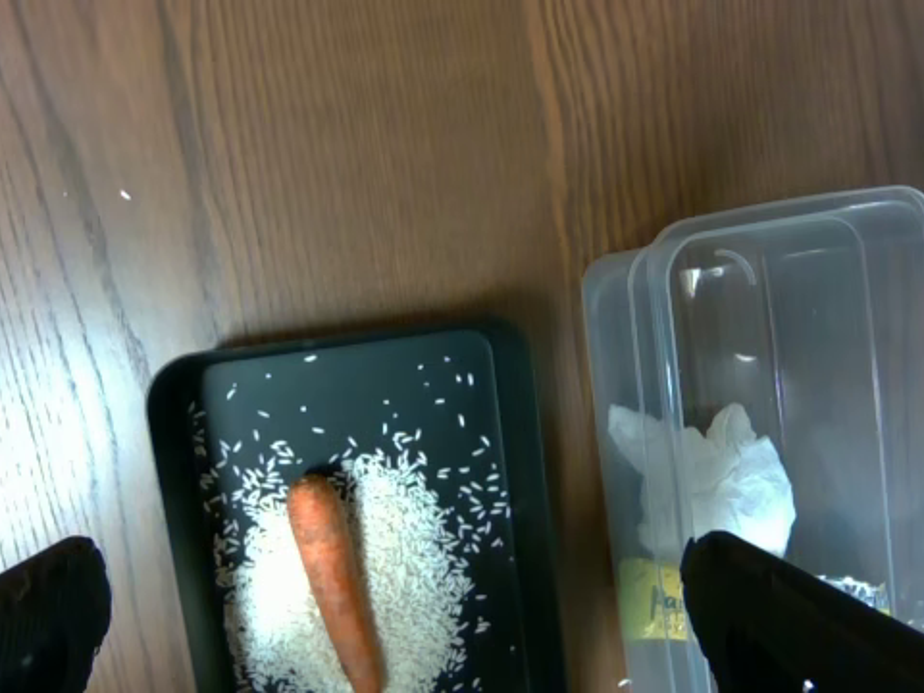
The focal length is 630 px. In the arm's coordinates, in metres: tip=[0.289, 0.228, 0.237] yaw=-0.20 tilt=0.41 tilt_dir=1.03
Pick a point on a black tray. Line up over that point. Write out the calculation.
Black tray: at (337, 376)
Spot straight below the gripper: (324, 376)
Gap right in the picture ≈ 0.007 m
Gap up in the picture ≈ 0.000 m
Picture right, in the arm's axes = (cos(yaw), sin(yaw)) = (cos(-0.20), sin(-0.20)) = (0.980, -0.199)
Picture up, in the arm's axes = (-sin(yaw), cos(yaw)) = (0.199, 0.980)
Move = gap right × picture right + gap up × picture up = 0.007 × (0.980, -0.199) + 0.000 × (0.199, 0.980) = (0.007, -0.001) m
Goal = tip + move = (0.289, 0.228) + (0.007, -0.001) = (0.296, 0.227) m
Distance to move = √(0.007² + (-0.001)²) = 0.007 m
Lined up before the move (within 0.02 m)? 0.007 < 0.02, so yes
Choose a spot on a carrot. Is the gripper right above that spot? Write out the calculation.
Carrot: at (316, 516)
Spot straight below the gripper: (324, 376)
Gap right in the picture ≈ -0.005 m
Gap up in the picture ≈ -0.068 m
Picture right, in the arm's axes = (cos(yaw), sin(yaw)) = (cos(-0.20), sin(-0.20)) = (0.980, -0.199)
Picture up, in the arm's axes = (-sin(yaw), cos(yaw)) = (0.199, 0.980)
Move = gap right × picture right + gap up × picture up = -0.005 × (0.980, -0.199) + (-0.068) × (0.199, 0.980) = (-0.018, -0.066) m
Goal = tip + move = (0.289, 0.228) + (-0.018, -0.066) = (0.271, 0.162) m
Distance to move = √((-0.018)² + (-0.066)²) = 0.068 m
Lined up (within 0.02 m)? 0.068 ≥ 0.02, so no
